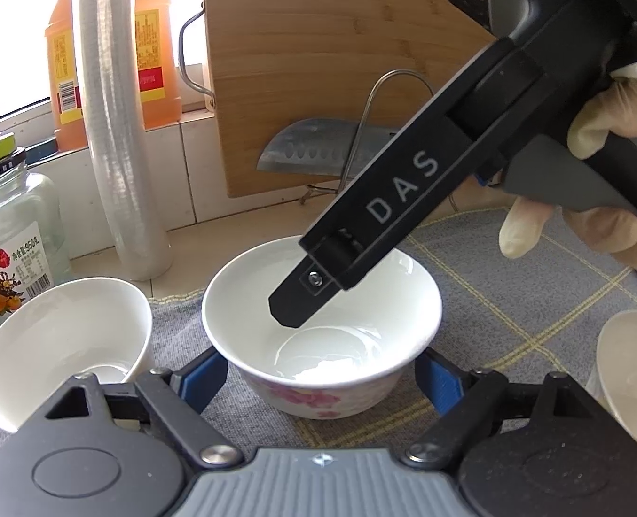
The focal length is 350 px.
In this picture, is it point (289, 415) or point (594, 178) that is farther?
point (289, 415)

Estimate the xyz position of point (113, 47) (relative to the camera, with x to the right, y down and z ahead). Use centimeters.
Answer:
(-14.3, -14.8, 18.0)

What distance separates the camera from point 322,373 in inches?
6.44

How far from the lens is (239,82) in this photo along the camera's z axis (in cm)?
24.7

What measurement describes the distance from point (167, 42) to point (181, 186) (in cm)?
14.8

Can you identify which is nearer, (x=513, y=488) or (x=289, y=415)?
(x=513, y=488)

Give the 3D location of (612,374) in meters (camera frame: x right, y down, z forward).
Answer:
(0.156, 0.060, 0.129)

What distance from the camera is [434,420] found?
0.514ft

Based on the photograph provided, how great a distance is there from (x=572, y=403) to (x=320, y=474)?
0.235ft

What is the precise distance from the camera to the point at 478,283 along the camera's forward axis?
251mm

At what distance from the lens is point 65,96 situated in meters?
0.240

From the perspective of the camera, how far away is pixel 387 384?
0.413 feet

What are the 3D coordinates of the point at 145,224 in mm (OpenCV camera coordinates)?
(-137, -28, 255)

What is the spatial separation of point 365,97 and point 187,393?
0.277 metres

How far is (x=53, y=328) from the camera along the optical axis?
0.163 meters

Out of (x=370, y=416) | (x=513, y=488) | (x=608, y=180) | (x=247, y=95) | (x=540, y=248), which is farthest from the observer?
(x=540, y=248)

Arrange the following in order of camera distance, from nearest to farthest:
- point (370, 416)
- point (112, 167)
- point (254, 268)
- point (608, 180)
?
point (608, 180), point (370, 416), point (254, 268), point (112, 167)

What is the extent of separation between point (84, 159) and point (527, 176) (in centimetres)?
34.1

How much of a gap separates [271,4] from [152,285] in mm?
257

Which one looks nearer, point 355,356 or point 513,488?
point 513,488

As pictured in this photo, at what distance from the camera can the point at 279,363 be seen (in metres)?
0.169

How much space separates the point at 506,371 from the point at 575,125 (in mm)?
155

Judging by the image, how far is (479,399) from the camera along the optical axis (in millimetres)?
78
